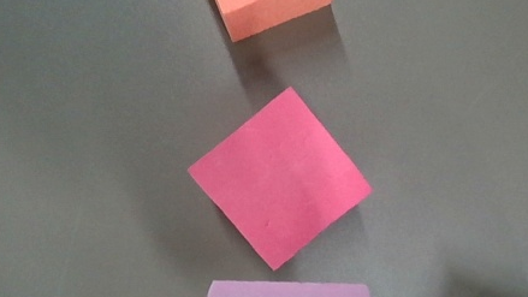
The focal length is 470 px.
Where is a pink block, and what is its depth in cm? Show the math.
Position in the image: (280, 178)
Opposite edges: (239, 128), (322, 230)
Size in the image = √((322 − 239)² + (230 − 128)²) = 132 px
Actual size ≈ 5.9 cm
Depth = focal length × actual size ÷ size in the image = 470 × 5.9 ÷ 132 = 21.0 cm
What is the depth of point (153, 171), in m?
0.262
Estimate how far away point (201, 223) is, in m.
0.268
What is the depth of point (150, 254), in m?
0.268
